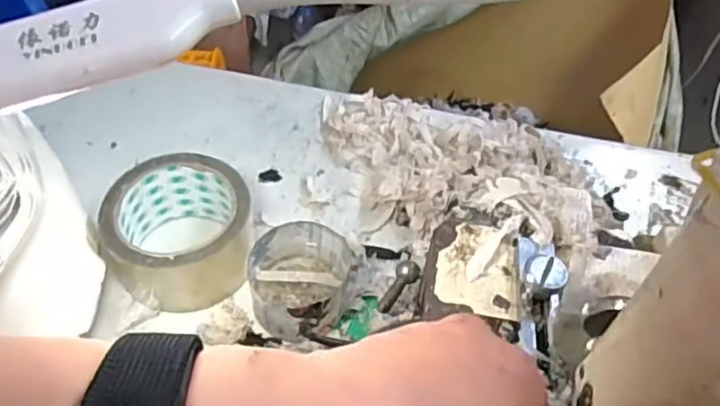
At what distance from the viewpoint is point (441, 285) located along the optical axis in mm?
308

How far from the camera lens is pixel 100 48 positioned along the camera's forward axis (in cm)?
17.6

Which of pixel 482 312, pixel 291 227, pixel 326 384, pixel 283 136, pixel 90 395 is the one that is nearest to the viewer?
pixel 90 395

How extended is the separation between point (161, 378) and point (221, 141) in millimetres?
416

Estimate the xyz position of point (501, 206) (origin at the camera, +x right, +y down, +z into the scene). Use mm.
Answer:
(77, 2, 339)

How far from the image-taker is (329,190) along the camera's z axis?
0.519m

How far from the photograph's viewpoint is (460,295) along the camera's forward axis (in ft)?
1.000

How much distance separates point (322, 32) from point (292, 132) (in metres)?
0.409

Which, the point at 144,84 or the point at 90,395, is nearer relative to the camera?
the point at 90,395

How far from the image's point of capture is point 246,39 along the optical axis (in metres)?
1.646

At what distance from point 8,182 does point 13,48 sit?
0.750ft

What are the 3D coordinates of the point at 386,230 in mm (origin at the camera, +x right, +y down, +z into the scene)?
(21, 22, 504)

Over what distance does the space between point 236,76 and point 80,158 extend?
0.158 meters

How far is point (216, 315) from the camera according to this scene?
0.441 m

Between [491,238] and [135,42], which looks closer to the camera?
[135,42]

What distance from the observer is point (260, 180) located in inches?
20.84

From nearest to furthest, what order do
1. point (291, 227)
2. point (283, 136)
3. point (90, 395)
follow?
point (90, 395)
point (291, 227)
point (283, 136)

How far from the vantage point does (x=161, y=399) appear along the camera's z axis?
15.0 centimetres

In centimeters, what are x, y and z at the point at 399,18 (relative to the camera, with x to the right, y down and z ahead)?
(5.8, -26.9, 90.5)

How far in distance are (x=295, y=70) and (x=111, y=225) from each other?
19.43 inches

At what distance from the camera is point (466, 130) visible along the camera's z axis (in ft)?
1.719

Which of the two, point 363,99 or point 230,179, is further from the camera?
point 363,99

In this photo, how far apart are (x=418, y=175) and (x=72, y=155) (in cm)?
29.7
